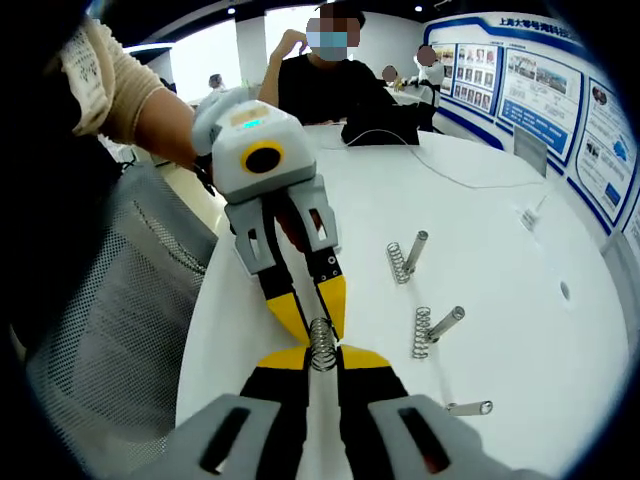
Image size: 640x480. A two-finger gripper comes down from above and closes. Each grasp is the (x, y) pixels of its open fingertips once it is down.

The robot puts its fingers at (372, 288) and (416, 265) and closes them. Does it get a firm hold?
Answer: No

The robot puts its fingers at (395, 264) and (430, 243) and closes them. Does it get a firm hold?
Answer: Yes

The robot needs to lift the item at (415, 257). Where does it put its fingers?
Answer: [[406, 247], [420, 262]]

